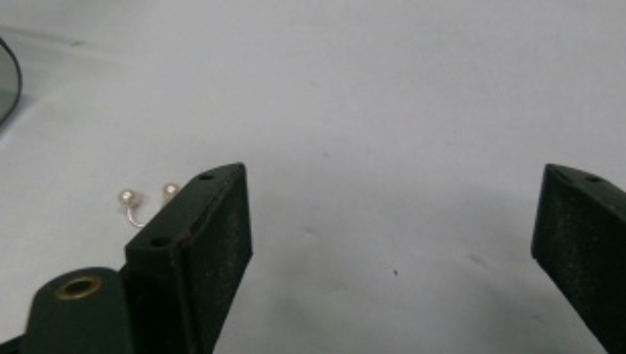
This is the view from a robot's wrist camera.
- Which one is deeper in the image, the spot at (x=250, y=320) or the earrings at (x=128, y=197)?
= earrings at (x=128, y=197)
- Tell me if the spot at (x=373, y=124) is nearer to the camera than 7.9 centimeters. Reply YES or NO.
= NO
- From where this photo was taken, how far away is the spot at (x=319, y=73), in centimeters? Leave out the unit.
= 15.9
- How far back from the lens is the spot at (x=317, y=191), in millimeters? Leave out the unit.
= 132
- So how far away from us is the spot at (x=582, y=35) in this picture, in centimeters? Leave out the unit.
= 16.1
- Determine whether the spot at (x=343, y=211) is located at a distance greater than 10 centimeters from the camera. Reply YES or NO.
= YES
